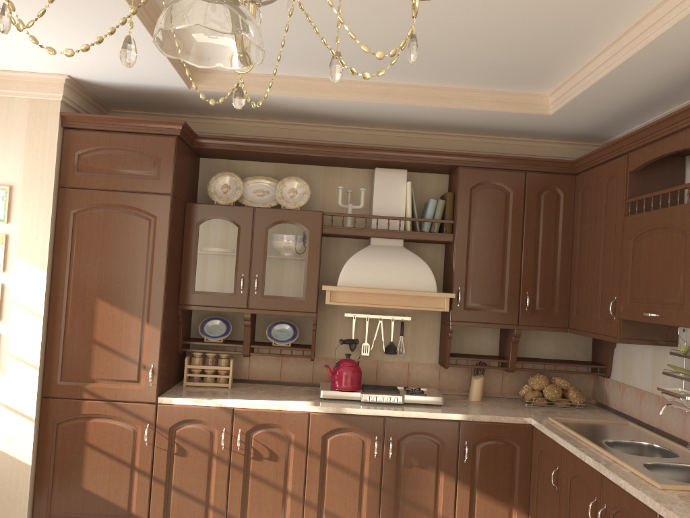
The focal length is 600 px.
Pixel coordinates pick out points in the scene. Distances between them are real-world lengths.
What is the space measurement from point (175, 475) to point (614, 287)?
247cm

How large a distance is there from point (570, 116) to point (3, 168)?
3.07m

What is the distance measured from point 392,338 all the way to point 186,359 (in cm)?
127

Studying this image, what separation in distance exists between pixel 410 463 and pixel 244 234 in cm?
158

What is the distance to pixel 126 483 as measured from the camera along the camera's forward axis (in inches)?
124

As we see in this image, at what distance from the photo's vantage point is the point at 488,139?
3.86 m

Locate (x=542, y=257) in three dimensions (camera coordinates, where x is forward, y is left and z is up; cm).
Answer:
(357, -118, 1)

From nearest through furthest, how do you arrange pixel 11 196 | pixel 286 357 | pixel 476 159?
pixel 11 196
pixel 476 159
pixel 286 357

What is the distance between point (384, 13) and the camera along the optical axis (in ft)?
7.93

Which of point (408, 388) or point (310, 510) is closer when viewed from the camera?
point (310, 510)

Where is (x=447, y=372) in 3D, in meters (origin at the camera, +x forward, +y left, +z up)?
(3.81, -0.65, -0.72)

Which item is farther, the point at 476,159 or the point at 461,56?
the point at 476,159

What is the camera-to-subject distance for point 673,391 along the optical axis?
9.77 feet

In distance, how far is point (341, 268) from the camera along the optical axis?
382 centimetres

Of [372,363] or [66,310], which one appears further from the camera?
[372,363]

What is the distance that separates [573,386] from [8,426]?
125 inches

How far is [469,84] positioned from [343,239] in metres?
1.23

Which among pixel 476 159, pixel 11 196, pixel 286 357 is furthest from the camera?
pixel 286 357

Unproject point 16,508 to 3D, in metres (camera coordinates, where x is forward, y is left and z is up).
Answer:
(3.09, 1.70, -1.29)

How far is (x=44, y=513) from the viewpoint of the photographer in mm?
3126

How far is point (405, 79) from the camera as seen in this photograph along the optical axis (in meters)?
3.19

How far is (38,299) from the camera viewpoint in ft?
10.3

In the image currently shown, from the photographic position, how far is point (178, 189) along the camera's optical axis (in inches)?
131
